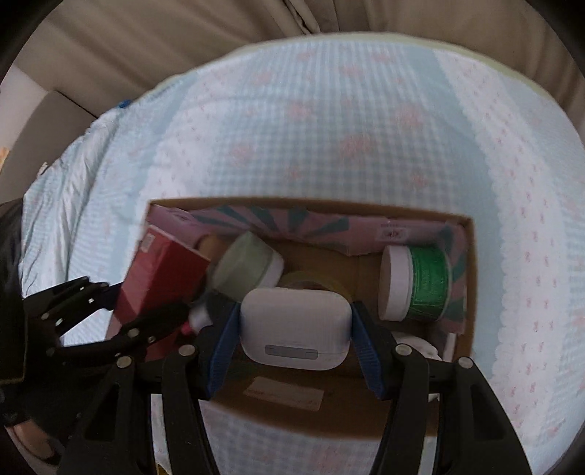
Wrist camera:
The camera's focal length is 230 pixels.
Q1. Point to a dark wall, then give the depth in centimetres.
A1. No dark wall in view.

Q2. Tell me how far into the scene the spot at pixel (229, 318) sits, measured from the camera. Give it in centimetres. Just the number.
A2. 9.6

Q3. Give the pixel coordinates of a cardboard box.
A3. (470, 256)

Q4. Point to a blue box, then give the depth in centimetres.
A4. Can't see any blue box.

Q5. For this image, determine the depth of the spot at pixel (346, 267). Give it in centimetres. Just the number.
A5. 21.8

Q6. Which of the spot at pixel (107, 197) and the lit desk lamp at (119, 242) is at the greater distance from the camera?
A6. No lit desk lamp in view.

